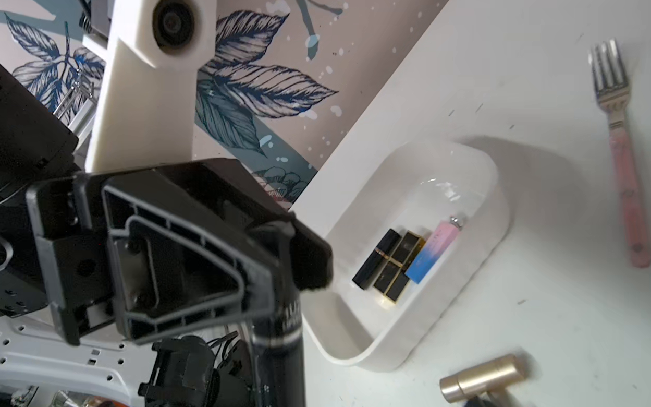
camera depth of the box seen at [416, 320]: 33 centimeters
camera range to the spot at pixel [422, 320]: 34 centimeters
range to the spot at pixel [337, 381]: 40 centimeters
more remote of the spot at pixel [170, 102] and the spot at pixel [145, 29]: The spot at pixel [170, 102]
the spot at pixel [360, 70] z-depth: 73 centimeters
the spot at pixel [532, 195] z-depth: 37 centimeters
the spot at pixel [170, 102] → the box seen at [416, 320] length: 28 centimeters
